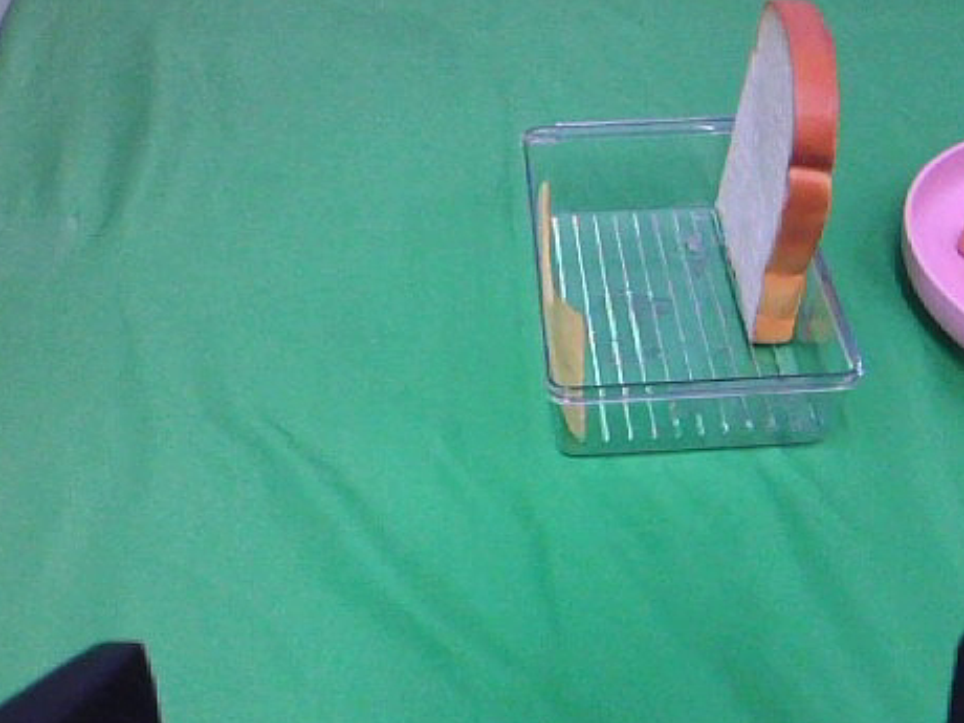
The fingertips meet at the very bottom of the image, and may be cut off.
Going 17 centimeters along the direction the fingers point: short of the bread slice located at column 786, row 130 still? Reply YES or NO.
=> YES
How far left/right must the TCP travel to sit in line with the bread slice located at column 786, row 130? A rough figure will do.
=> 10 centimeters to the right or so.
